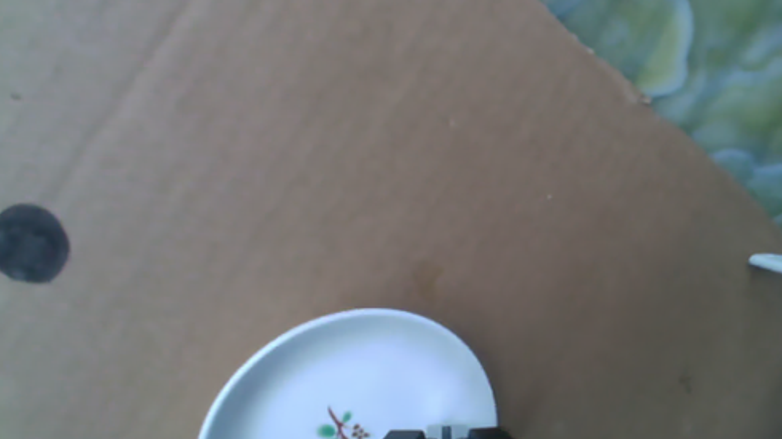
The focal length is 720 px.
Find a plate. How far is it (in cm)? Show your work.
Location: (369, 372)
Opposite edges: (203, 425), (473, 354)
Apparent size = √((473 - 203)² + (425 - 354)²) = 279 px
True size ≈ 8.4 cm
Distance = focal length × true size / apparent size = 720 × 8.4 / 279 = 21.7 cm
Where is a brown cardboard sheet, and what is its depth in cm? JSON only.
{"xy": [316, 136], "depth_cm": 22.7}
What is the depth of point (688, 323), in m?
0.308
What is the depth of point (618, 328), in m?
0.293
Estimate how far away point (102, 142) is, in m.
0.203
